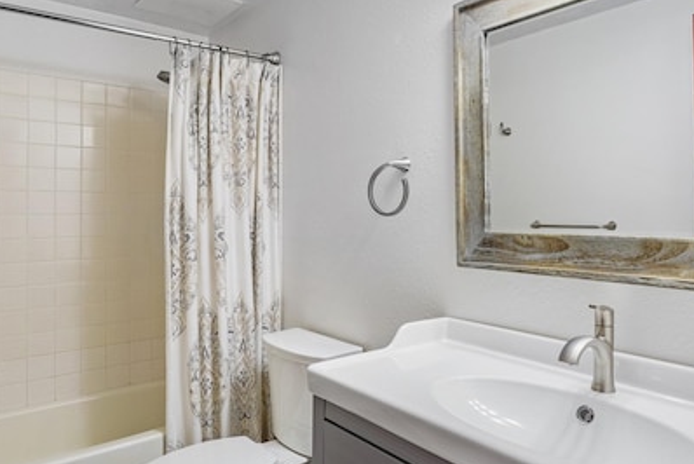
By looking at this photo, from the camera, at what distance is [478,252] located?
133 centimetres

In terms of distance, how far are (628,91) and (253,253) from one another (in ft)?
5.24

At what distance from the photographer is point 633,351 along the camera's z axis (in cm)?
101

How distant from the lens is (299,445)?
5.83 ft

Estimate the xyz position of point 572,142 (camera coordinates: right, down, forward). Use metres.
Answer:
(0.55, -0.22, 1.15)

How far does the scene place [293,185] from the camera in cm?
217

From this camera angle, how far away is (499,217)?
130cm

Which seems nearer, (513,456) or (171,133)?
(513,456)

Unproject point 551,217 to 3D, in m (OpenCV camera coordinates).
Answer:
(0.51, -0.04, 1.19)

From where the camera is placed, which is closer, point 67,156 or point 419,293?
point 419,293

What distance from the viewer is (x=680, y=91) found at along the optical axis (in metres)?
0.96

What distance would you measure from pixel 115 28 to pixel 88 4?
2.69ft

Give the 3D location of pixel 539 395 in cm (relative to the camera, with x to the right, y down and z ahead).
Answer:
(41, 34, 102)

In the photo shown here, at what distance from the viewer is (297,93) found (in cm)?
213

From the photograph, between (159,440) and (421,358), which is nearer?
(421,358)

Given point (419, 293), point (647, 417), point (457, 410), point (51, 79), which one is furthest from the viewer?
point (51, 79)

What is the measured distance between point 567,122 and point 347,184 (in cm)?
88

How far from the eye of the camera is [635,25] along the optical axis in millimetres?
1024

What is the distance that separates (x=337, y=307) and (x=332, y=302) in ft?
0.13

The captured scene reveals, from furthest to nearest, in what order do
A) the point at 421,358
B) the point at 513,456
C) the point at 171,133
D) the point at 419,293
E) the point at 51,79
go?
the point at 51,79, the point at 171,133, the point at 419,293, the point at 421,358, the point at 513,456

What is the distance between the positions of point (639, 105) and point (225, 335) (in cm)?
167

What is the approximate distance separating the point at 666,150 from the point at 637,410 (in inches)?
20.6

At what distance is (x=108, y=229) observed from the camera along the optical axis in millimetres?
2588
